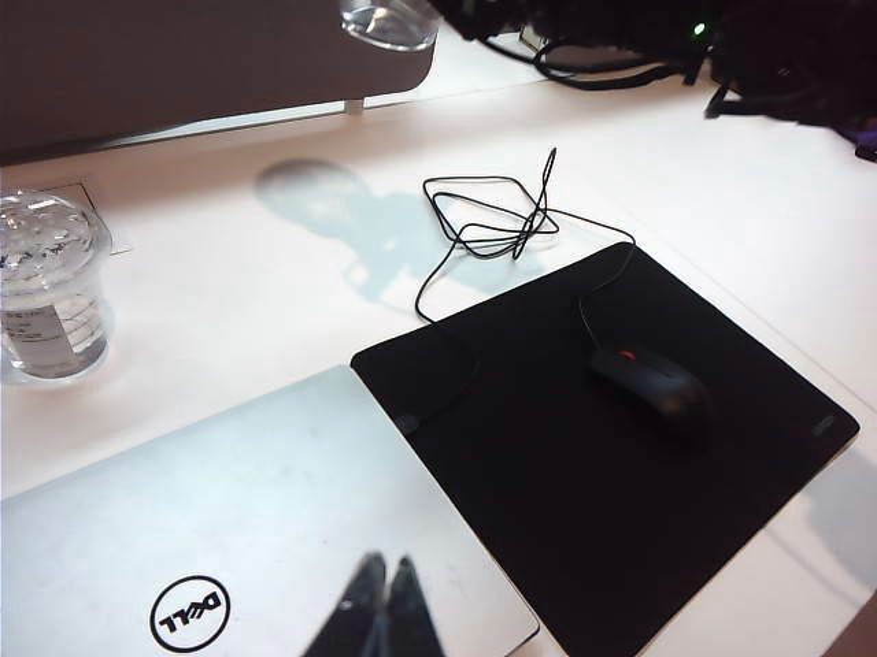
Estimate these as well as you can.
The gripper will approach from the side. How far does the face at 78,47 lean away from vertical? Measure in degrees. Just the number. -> 3
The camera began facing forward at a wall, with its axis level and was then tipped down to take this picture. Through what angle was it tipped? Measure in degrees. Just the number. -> 46
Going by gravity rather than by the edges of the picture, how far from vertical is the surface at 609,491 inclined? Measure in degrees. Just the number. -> 90
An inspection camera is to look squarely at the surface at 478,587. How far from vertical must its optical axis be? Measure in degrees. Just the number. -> 1
